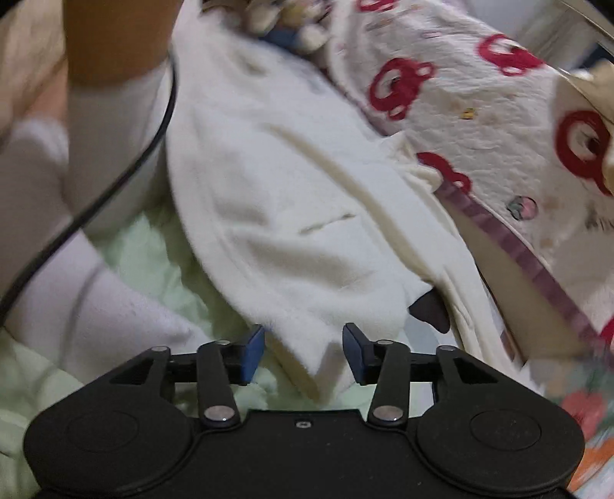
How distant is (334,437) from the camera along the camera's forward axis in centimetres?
5.2

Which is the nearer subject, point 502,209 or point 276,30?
point 502,209

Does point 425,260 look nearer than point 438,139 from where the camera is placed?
Yes

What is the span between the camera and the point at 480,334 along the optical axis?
15.51 inches

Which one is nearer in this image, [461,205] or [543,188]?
[543,188]

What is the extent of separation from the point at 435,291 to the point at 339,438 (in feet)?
1.312

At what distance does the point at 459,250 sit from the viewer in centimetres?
51.6

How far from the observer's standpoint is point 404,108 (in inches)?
28.23

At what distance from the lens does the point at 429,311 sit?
37.2 cm

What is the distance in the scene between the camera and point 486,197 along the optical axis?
0.577 metres

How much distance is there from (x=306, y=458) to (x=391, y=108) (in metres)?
0.921

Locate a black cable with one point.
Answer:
(120, 183)

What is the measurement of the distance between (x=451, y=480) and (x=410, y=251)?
37.2 centimetres

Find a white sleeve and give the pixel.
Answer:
(96, 152)

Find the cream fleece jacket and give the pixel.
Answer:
(291, 230)

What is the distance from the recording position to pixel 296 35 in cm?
83.0

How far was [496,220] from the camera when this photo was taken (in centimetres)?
55.9

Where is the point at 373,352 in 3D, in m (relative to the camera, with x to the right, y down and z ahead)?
(0.025, 0.030, 0.098)

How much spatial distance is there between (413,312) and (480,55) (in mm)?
765

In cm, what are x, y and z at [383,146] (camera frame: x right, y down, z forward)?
(19.3, -29.4, 62.0)
